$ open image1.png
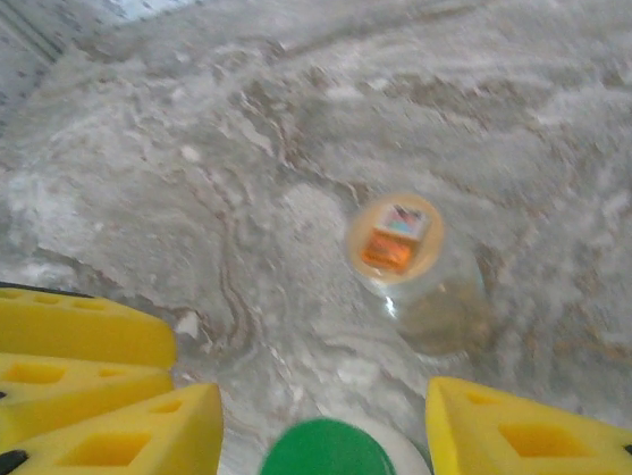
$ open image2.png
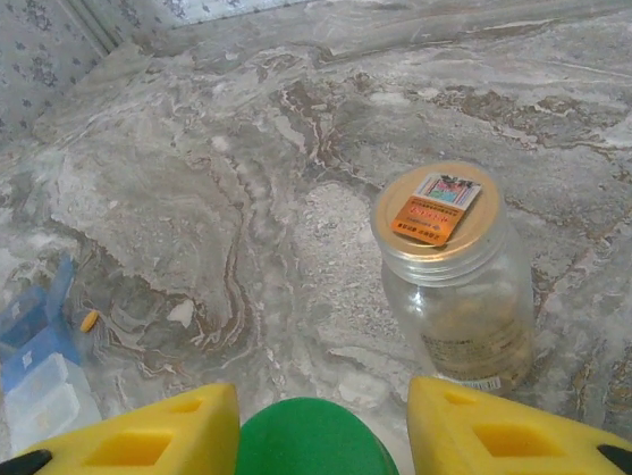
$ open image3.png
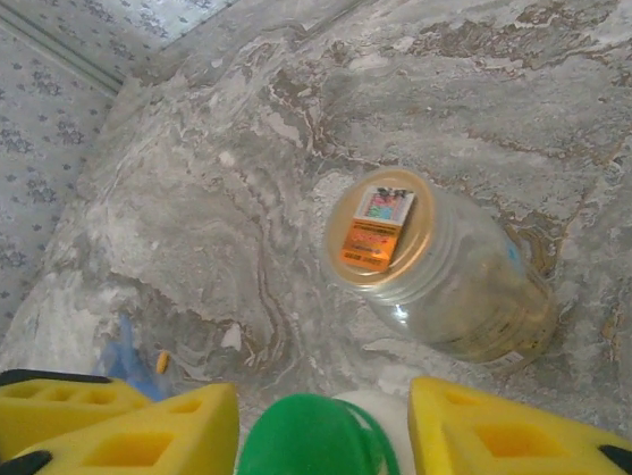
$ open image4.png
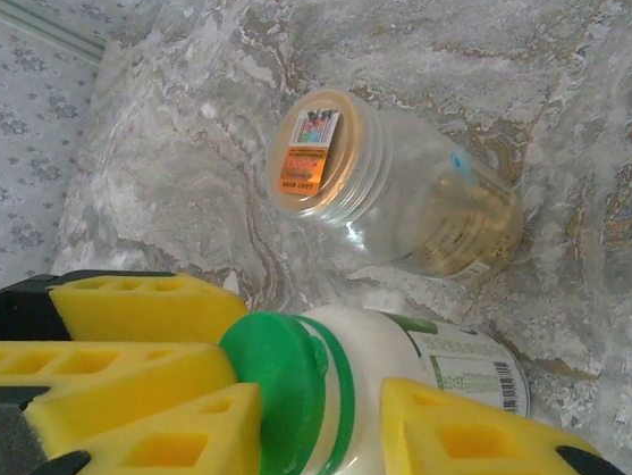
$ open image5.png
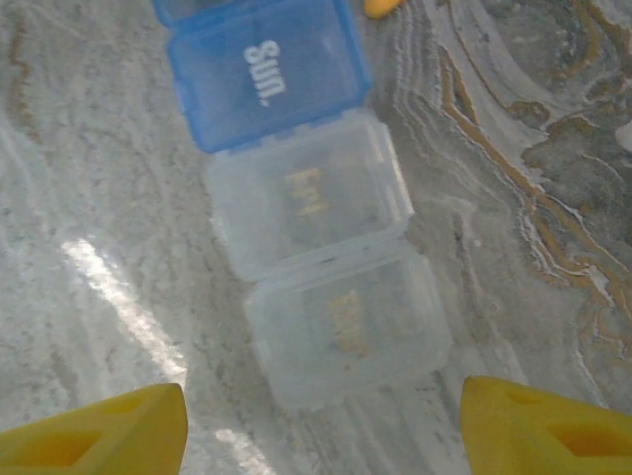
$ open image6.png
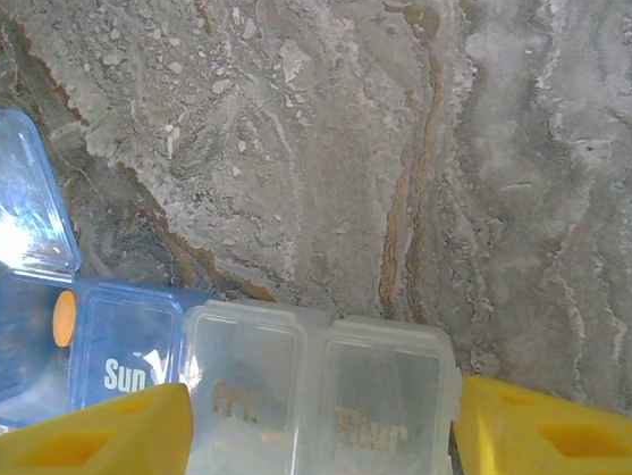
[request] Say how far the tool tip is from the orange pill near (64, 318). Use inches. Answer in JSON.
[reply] {"answer_in": 2.9}
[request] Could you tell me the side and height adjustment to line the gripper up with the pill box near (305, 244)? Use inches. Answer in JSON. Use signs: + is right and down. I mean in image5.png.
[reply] {"right_in": -0.1, "down_in": -1.1}
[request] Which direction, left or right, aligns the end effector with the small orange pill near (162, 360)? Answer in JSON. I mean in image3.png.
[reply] {"answer": "left"}
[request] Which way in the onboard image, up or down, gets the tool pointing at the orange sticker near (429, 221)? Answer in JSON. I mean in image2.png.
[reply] {"answer": "up"}
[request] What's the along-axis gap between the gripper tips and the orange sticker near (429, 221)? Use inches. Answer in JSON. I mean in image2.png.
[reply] {"answer_in": 1.9}
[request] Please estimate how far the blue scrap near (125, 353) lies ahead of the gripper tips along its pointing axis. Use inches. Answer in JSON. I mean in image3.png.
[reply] {"answer_in": 8.0}
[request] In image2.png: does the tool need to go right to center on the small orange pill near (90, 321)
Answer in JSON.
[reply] {"answer": false}
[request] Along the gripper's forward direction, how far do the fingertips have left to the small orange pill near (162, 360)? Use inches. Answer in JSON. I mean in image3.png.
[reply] {"answer_in": 7.8}
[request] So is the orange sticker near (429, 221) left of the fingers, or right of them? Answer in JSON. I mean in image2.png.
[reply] {"answer": "right"}
